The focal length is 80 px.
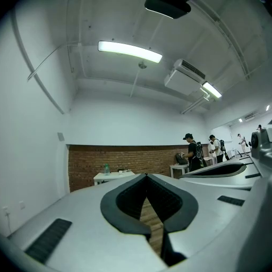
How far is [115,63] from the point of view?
5.498 ft

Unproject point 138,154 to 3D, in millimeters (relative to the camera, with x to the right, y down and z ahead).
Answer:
(77, 530, 2230)

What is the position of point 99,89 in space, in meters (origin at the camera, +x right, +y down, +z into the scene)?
(-1.212, -1.459, 2.306)

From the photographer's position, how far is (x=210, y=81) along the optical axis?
186.0 cm

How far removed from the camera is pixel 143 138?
88.86 inches

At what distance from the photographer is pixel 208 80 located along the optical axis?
184.9 centimetres

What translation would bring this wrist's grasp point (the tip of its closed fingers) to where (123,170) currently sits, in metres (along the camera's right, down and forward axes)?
(-0.336, 0.795, 1.779)

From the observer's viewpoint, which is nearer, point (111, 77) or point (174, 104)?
point (111, 77)

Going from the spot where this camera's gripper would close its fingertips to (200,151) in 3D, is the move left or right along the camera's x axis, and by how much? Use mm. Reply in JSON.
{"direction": "right", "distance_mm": 1653}

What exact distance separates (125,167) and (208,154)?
403.8 cm

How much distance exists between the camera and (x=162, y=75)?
199.5cm

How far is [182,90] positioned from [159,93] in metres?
0.832

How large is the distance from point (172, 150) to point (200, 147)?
3.155ft

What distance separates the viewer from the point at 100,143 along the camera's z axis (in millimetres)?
1928

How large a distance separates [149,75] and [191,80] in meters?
1.200

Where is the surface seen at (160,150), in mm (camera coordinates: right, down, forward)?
(772, 449, 2441)

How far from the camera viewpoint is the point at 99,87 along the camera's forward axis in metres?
2.207

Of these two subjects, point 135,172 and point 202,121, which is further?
point 202,121

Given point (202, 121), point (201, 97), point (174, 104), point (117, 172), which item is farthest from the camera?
point (202, 121)

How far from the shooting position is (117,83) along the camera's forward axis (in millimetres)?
2143

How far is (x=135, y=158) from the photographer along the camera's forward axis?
2181 millimetres

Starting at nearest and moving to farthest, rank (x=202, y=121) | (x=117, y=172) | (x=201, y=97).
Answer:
1. (x=117, y=172)
2. (x=201, y=97)
3. (x=202, y=121)

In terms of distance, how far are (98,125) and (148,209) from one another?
228.2cm

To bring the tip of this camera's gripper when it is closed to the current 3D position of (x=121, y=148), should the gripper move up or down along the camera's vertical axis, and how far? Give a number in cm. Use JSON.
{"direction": "down", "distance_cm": 29.7}

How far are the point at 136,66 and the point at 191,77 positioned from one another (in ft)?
4.804

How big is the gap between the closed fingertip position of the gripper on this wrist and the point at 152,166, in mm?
2321

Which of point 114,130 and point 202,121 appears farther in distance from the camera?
point 202,121
